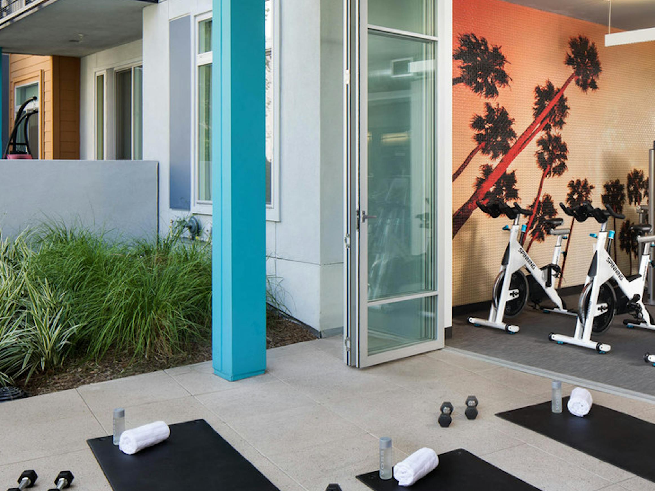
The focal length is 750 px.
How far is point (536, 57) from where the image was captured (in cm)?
692

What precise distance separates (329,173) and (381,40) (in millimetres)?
1092

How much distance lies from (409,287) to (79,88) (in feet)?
23.8

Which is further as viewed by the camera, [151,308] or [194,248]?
[194,248]

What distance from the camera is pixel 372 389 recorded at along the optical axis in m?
4.24

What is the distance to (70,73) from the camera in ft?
34.8

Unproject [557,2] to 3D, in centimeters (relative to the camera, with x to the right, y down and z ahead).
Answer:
(209, -221, 669)

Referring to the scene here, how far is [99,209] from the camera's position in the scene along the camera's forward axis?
747 centimetres

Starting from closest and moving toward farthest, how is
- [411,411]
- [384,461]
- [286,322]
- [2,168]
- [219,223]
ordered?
1. [384,461]
2. [411,411]
3. [219,223]
4. [286,322]
5. [2,168]

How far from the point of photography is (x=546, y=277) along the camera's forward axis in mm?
5957

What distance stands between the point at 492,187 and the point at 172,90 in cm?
322

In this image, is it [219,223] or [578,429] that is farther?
[219,223]

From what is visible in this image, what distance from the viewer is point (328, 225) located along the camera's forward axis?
5.47 meters

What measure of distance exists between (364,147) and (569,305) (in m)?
3.20

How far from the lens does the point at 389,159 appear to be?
15.9ft

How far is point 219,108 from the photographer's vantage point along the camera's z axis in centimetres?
448

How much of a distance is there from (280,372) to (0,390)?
151 cm

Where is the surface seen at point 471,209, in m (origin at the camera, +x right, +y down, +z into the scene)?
(1.27, -0.31, 6.55)

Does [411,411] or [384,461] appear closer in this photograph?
[384,461]

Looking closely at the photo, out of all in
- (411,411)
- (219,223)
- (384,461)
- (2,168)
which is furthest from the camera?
(2,168)

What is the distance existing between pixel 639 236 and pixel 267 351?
282 centimetres

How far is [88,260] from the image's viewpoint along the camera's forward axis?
18.0 ft

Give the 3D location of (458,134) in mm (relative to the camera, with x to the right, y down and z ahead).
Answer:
(1114, -946, 6344)
